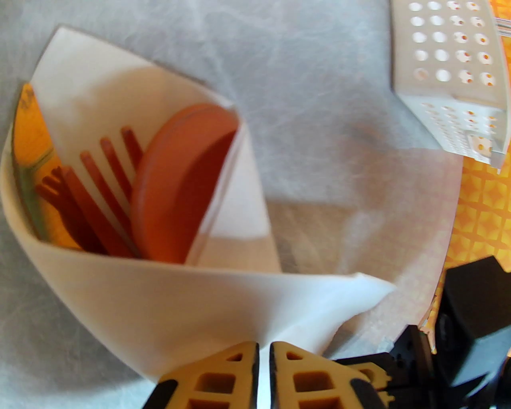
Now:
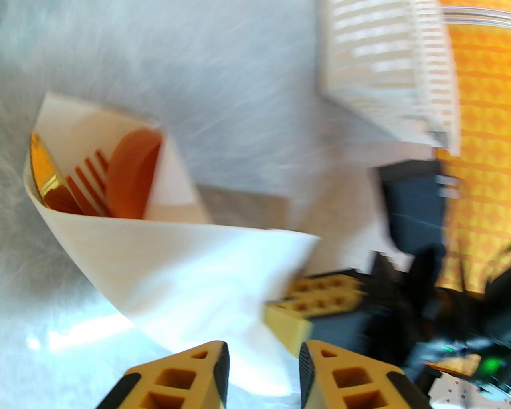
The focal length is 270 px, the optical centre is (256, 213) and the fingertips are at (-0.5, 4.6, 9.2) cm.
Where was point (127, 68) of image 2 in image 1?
[187, 18]
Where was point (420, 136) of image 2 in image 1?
[472, 151]
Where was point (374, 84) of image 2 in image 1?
[453, 95]
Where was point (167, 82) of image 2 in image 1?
[238, 51]
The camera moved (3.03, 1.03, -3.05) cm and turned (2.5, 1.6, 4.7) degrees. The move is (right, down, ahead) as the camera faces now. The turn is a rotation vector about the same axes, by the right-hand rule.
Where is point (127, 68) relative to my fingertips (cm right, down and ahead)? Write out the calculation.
Same point in image 1: (187, 18)
Lens distortion: too large to triangulate
Estimated depth ≈ 9.6 cm
Right of the camera ≈ -5.8 cm
Down from the camera ≈ -6.5 cm
Offset = (right, down, depth) - fingertips = (-5.8, -6.5, 9.6) - (-0.5, 4.6, 9.2) = (-5.3, -11.1, 0.4) cm
Between the fingers? no
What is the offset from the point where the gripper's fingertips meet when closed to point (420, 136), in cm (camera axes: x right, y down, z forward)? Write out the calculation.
Same point in image 1: (472, 151)
Lens distortion: too large to triangulate
Estimated depth ≈ 23.5 cm
Right of the camera ≈ 17.3 cm
Down from the camera ≈ -8.1 cm
Offset = (right, down, depth) - fingertips = (17.3, -8.1, 23.5) - (-0.5, 4.6, 9.2) = (17.8, -12.7, 14.3) cm
Between the fingers? no
